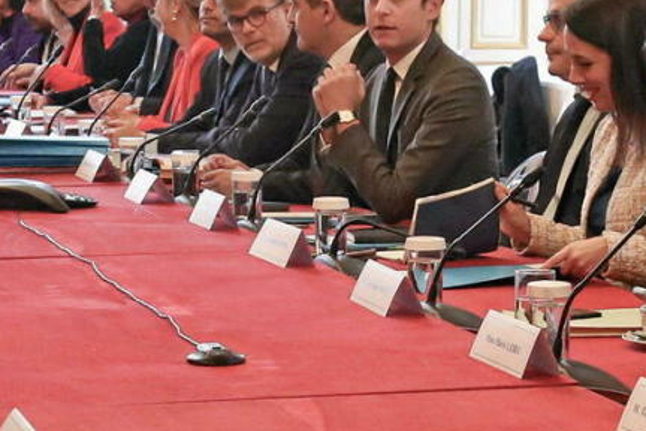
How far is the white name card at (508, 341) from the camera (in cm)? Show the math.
Edge pixels: (476, 332), (558, 370)
Real span ≈ 12.4 cm
Apparent span = √((558 − 476)² + (370 − 332)²) = 90 px
Focal length ≈ 2140 px
Depth = focal length × real span ÷ apparent span = 2140 × 12.4 ÷ 90 = 294.8 cm
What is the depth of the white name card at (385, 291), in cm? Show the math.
Edge pixels: (350, 297), (419, 297)
Real span ≈ 11.1 cm
Apparent span = 419 − 350 = 69 px
Depth = focal length × real span ÷ apparent span = 2140 × 11.1 ÷ 69 = 344.3 cm
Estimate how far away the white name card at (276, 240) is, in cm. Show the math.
Edge pixels: (253, 238), (312, 258)
Real span ≈ 11.7 cm
Apparent span = √((312 − 253)² + (258 − 238)²) = 62 px
Depth = focal length × real span ÷ apparent span = 2140 × 11.7 ÷ 62 = 403.8 cm
